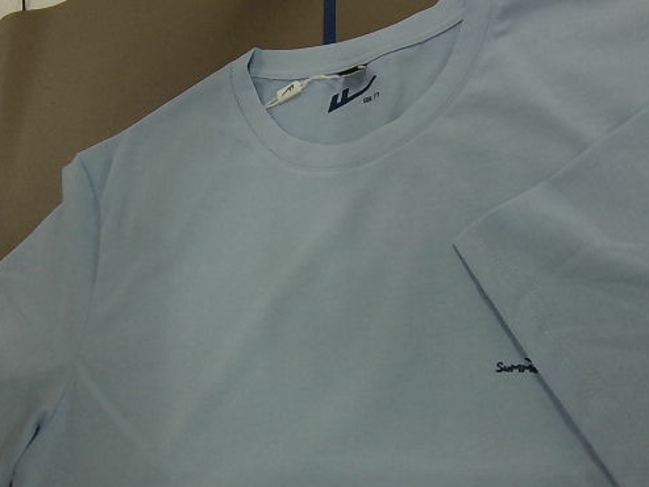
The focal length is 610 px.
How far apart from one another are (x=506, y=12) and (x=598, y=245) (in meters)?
0.158

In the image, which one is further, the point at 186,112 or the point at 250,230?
the point at 186,112

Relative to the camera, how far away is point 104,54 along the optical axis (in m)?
0.539

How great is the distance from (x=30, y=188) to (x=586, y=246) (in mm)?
446

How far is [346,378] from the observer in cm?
33.8

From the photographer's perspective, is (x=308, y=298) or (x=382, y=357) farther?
(x=308, y=298)

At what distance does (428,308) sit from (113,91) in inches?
13.42

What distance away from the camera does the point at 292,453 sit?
340 mm

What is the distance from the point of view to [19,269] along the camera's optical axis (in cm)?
50.2

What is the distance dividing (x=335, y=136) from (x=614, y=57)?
0.171 m

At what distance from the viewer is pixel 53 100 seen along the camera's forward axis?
55.4 cm

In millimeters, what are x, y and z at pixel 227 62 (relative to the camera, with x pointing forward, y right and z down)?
(464, -74, -137)

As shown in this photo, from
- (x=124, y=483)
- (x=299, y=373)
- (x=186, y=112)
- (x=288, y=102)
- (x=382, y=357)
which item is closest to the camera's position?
(x=382, y=357)

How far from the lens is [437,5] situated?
387 mm

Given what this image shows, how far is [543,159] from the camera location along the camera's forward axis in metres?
0.322

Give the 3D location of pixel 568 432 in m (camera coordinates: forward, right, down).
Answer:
(0.277, 0.112, 0.087)

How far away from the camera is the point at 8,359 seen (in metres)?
0.475

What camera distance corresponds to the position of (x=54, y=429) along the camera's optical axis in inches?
16.83

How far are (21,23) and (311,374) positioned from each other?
0.493m

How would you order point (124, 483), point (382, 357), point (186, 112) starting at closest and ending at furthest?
point (382, 357) < point (124, 483) < point (186, 112)

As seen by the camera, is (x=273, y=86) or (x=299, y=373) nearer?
(x=299, y=373)

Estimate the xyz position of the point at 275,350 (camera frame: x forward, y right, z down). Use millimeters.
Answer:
(365, -29, 64)

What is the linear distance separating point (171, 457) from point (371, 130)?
0.768 ft
